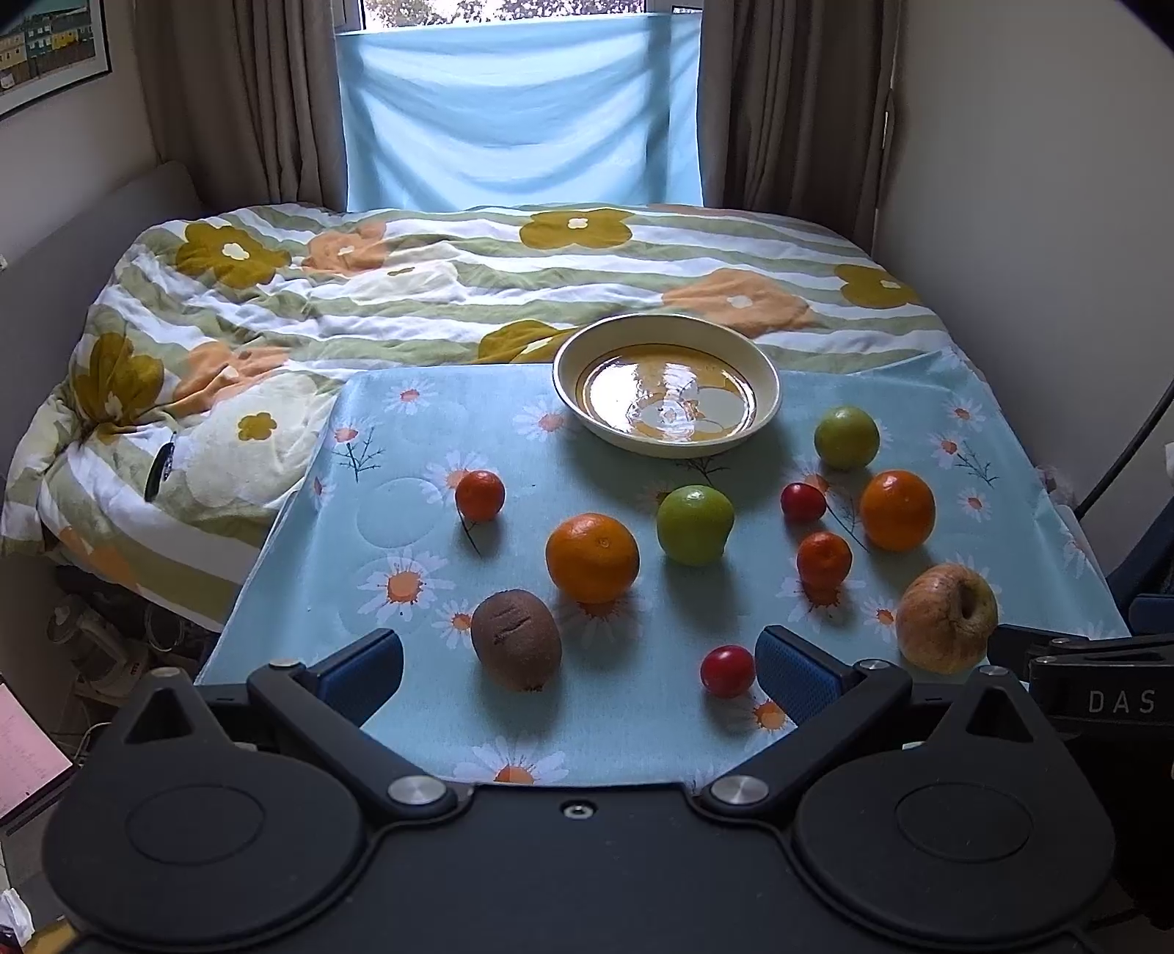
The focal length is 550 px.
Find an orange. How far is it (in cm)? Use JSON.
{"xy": [593, 558], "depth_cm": 32.5}
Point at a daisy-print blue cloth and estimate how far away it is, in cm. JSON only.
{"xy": [368, 548], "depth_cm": 38.5}
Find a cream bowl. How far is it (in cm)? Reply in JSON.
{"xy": [580, 352], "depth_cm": 50.1}
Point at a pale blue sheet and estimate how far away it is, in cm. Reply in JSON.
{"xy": [577, 107], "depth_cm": 133.0}
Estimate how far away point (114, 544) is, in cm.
67.1
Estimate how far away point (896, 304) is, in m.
0.952
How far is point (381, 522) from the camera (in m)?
0.401
